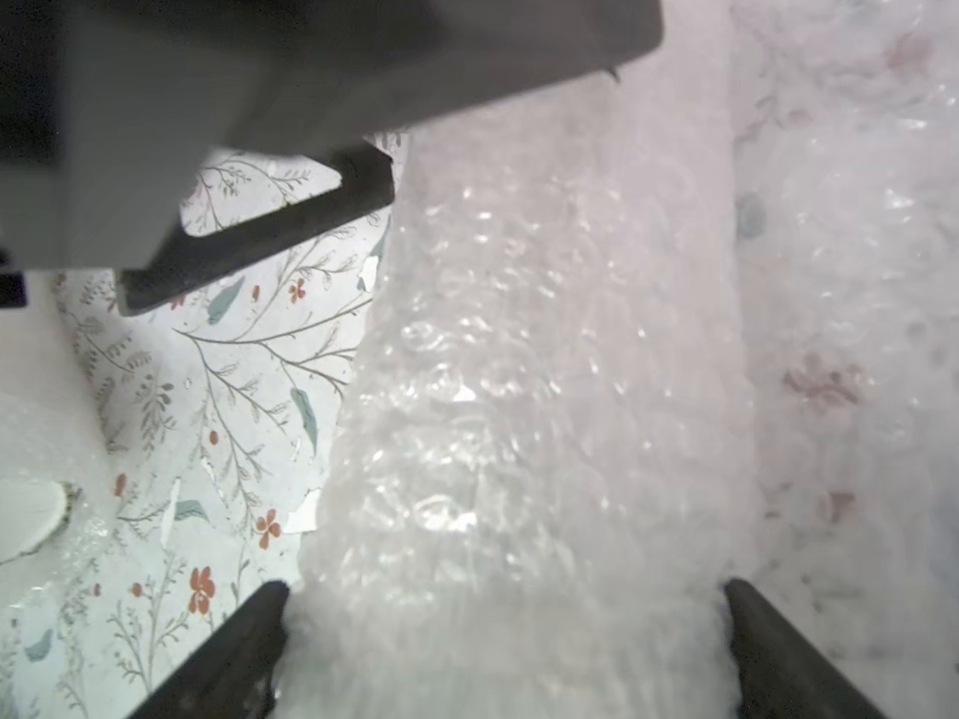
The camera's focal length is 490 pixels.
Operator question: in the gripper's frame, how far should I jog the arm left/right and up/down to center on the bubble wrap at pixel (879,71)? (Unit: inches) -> right 4.3 in and up 3.5 in
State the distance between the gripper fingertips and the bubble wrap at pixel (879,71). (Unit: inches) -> 6.8 in
